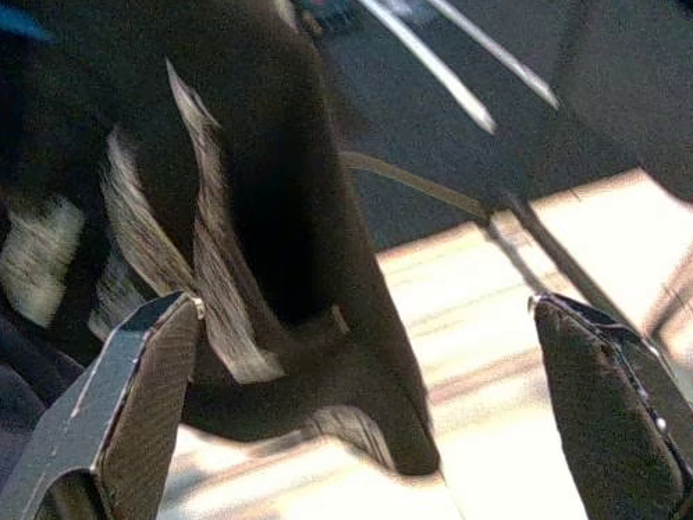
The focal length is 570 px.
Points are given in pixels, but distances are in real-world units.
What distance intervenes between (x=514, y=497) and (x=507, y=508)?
20 mm

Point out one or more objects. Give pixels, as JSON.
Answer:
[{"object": "black garment", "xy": [227, 117]}]

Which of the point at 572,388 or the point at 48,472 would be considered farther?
the point at 572,388

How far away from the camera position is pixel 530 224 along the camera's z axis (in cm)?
103.9

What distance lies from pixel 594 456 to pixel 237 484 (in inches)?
33.92

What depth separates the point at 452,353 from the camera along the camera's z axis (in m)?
0.98

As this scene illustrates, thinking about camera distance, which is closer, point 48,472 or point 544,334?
point 48,472

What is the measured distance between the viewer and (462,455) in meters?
0.88

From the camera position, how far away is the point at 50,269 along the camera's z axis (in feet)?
1.10

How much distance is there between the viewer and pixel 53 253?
12.90 inches

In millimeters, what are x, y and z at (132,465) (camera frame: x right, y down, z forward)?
(-29, 28, 77)

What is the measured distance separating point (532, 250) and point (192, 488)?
739 mm

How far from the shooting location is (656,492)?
74 millimetres

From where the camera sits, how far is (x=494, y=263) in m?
1.10

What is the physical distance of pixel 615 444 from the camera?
0.271 feet

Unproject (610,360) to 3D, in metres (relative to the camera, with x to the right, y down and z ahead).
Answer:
(0.039, 0.015, 0.086)

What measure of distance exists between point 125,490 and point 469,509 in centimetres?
86.2
